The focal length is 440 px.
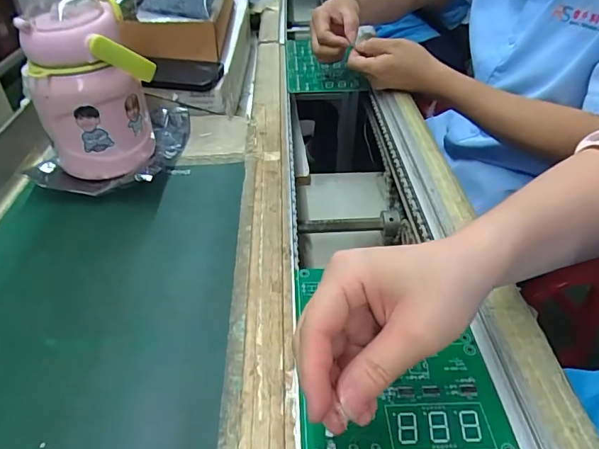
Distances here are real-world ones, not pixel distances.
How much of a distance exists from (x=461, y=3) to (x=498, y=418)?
1.07 metres

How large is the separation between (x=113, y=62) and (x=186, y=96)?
142 millimetres

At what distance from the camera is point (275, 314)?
32.7 centimetres

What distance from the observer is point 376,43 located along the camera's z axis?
561 millimetres

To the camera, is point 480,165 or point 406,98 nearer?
point 406,98

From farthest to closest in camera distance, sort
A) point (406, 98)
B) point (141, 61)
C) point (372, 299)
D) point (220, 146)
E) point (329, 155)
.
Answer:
point (329, 155) > point (406, 98) > point (220, 146) > point (141, 61) > point (372, 299)

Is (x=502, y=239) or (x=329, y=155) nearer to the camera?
(x=502, y=239)

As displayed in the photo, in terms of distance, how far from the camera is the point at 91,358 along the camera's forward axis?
11.91 inches

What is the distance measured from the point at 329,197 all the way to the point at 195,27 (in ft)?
0.95

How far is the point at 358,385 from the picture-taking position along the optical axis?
0.717 ft

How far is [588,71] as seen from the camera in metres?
0.53

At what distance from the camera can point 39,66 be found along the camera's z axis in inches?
15.20

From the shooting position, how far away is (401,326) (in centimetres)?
21.8

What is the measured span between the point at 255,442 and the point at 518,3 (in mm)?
644

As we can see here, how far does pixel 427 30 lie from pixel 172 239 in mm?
992

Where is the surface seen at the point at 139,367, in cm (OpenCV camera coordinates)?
(-10.8, 9.6, 29.9)

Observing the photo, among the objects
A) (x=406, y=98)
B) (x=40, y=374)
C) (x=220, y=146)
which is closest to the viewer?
(x=40, y=374)

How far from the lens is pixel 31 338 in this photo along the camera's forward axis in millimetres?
311

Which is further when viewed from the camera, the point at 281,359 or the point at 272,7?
the point at 272,7

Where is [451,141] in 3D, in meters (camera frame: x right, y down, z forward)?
(0.268, -0.147, 0.774)

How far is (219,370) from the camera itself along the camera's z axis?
0.29m

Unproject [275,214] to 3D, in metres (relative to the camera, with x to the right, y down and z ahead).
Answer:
(-0.023, -0.010, 0.411)

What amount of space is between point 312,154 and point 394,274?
150.1 centimetres
